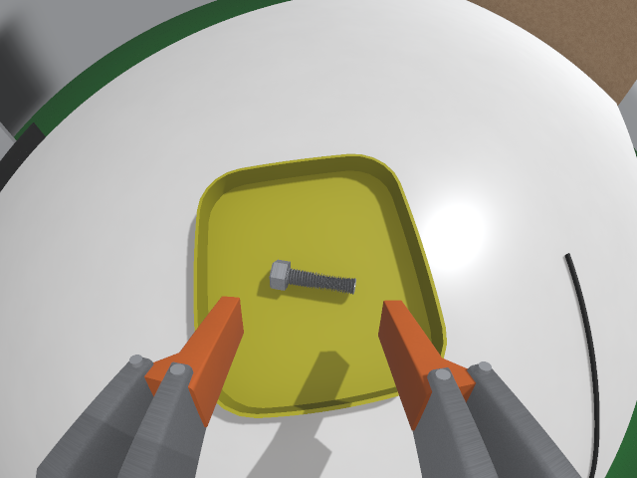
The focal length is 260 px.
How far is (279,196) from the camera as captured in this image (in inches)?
7.19

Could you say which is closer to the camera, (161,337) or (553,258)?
(161,337)

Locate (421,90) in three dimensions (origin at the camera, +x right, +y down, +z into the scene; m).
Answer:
(0.119, -0.172, 0.252)

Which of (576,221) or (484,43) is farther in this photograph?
(484,43)

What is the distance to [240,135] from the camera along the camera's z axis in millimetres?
215

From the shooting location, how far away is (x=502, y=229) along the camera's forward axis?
175 mm

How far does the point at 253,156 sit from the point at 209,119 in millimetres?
81

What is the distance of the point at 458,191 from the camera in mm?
190

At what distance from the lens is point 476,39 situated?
0.372m

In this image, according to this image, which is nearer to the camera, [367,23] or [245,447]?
[245,447]

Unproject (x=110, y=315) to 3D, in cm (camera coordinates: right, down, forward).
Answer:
(-15.5, 5.7, 14.6)

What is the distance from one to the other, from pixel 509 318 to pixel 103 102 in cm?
56.6

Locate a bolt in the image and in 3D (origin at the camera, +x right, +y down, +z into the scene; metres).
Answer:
[307, 279], at (-0.006, 0.023, 0.146)

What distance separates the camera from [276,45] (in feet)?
0.993

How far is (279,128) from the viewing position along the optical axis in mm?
218

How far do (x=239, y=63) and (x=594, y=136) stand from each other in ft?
2.038

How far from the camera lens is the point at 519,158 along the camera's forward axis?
0.212m

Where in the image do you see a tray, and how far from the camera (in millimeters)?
(300, 324), 146 millimeters

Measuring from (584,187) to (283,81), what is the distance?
0.396 m
